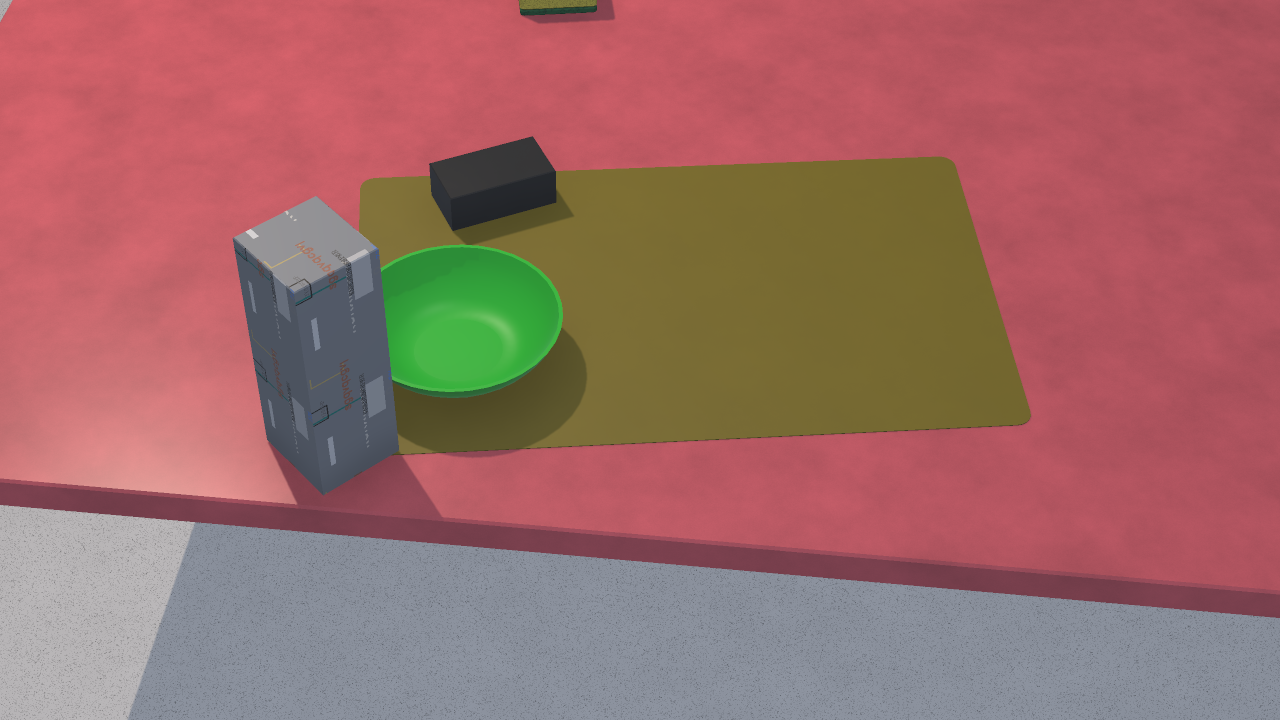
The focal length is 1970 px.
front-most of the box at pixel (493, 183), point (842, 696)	the box at pixel (493, 183)
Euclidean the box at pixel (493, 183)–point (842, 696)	79 cm
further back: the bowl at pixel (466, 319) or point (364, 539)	point (364, 539)
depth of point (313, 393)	133 cm
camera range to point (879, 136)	170 cm
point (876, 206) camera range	163 cm
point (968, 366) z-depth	150 cm
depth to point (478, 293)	153 cm
